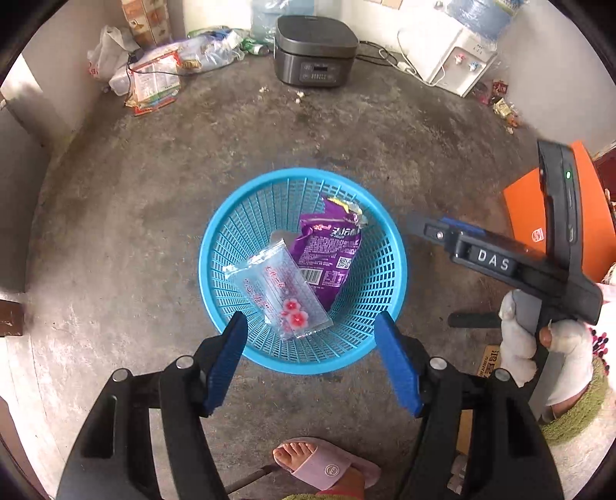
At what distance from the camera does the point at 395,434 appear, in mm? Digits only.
424
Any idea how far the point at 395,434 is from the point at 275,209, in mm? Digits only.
560
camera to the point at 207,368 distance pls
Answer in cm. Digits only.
7.5
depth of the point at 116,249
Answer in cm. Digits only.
42.7
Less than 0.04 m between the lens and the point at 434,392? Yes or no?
no
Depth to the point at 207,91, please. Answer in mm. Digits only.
560
